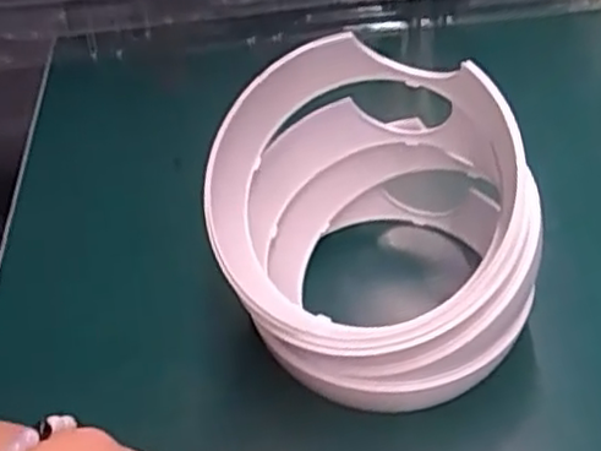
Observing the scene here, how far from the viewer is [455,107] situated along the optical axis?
1.079ft

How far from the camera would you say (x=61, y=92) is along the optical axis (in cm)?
51.3

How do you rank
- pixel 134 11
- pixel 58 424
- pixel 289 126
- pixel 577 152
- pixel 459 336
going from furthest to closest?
1. pixel 134 11
2. pixel 577 152
3. pixel 289 126
4. pixel 459 336
5. pixel 58 424

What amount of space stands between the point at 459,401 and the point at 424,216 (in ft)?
0.319

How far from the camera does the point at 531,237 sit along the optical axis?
0.290 metres

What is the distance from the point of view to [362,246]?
1.333 ft

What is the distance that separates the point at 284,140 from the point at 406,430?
13.0 cm

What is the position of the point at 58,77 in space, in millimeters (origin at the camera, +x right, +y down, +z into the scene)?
(-152, -93, 515)

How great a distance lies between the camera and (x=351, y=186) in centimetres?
37.9

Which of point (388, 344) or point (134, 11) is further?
point (134, 11)

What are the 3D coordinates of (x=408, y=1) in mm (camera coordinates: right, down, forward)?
(67, -138, 508)

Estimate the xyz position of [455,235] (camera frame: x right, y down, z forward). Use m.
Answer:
(0.074, 0.005, 0.388)

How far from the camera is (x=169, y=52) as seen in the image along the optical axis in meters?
0.512

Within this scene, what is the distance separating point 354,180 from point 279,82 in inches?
2.83

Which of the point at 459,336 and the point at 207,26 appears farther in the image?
the point at 207,26

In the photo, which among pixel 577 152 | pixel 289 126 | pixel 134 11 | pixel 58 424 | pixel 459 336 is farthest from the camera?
pixel 134 11

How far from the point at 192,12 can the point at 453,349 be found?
0.296 meters

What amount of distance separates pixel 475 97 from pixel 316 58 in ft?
0.208

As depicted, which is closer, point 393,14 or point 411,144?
point 411,144

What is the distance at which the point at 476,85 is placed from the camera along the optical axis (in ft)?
1.020

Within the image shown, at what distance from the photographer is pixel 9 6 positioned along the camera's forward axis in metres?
0.498

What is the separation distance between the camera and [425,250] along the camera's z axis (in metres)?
0.412
